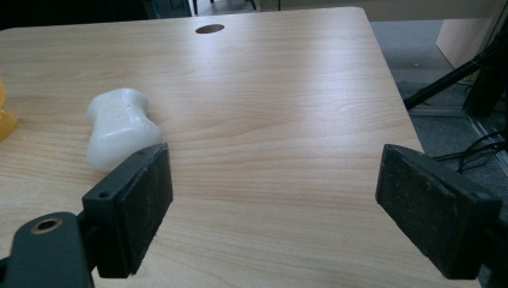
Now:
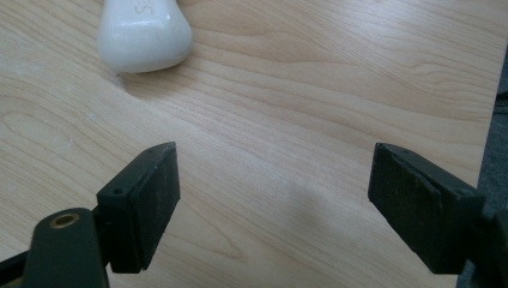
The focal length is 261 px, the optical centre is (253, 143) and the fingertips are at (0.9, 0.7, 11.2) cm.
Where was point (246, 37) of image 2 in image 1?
[204, 129]
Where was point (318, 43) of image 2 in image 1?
[260, 117]
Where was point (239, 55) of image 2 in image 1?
[201, 141]
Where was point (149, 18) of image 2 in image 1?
[126, 126]
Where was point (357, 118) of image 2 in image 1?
[308, 150]
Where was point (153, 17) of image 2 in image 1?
[129, 124]
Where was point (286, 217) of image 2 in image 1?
[275, 241]
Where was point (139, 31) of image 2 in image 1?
[119, 136]
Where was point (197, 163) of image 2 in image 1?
[179, 223]
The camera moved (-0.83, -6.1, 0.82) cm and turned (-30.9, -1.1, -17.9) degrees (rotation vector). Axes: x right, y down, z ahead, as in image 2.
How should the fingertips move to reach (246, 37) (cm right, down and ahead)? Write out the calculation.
In image 1: (204, 129)
Lens distortion: small
With the camera's turn undone = (204, 129) rotated by (30.9, 1.1, 17.9) degrees = (233, -48)
Shift in y = -48 - 37 = -85 px
Pixels from centre = -48 - 143 = -191 px
Depth = (focal length × move down - pixels from centre × move ahead) / shift = (261 × (-6.1) - (-191) × 0.82) / (-85) = (-1592.1 - (-156.62)) / (-85) = -1435.48 / (-85) = 16.9 cm
Right of the camera = (x - centre x) × depth / focal length = (246 - 253) × 16.9 / 261 = -0.5 cm
Down from the camera = (y - centre y) × depth / focal length = (37 - 143) × 16.9 / 261 = -6.9 cm
From the fingertips = (right, down, depth) - fingertips = (-0.5, -6.9, 16.9) - (0.9, 0.7, 11.2) = (-1.4, -7.6, 5.7) cm
Would the fingertips close on that exact spot? no
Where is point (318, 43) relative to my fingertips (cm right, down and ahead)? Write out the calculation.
In image 1: (260, 117)
Lens distortion: small
With the camera's turn undone = (260, 117) rotated by (30.9, 1.1, 17.9) degrees = (303, -42)
Shift in y = -42 - 43 = -85 px
Pixels from centre = -42 - 143 = -185 px
Depth = (focal length × move down - pixels from centre × move ahead) / shift = (261 × (-6.1) - (-185) × 0.82) / (-85) = (-1592.1 - (-151.7)) / (-85) = -1440.4 / (-85) = 16.9 cm
Right of the camera = (x - centre x) × depth / focal length = (318 - 253) × 16.9 / 261 = 4.2 cm
Down from the camera = (y - centre y) × depth / focal length = (43 - 143) × 16.9 / 261 = -6.5 cm
From the fingertips = (right, down, depth) - fingertips = (4.2, -6.5, 16.9) - (0.9, 0.7, 11.2) = (3.3, -7.2, 5.7) cm
Would the fingertips close on that exact spot? no
